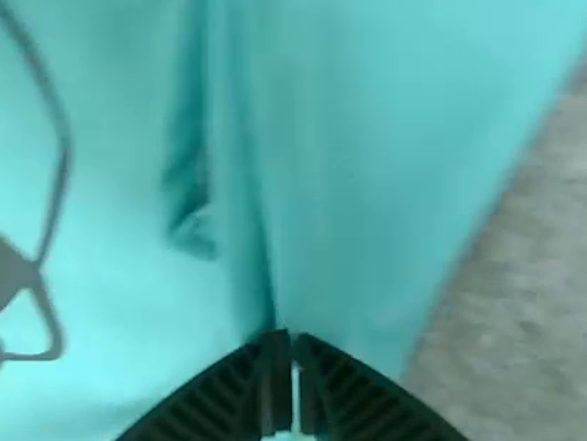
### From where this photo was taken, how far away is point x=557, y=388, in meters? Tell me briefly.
The depth of point x=557, y=388 is 0.158 meters.

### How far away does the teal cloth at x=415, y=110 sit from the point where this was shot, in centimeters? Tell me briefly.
Measured from the camera, the teal cloth at x=415, y=110 is 13.4 centimeters away.

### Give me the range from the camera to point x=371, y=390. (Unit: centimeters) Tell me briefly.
The camera sees point x=371, y=390 at a depth of 11.0 centimeters.

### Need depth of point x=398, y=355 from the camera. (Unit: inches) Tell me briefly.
The z-distance from the camera to point x=398, y=355 is 6.1 inches.

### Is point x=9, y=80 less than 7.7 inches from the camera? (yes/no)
Yes

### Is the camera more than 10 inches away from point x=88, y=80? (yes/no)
No

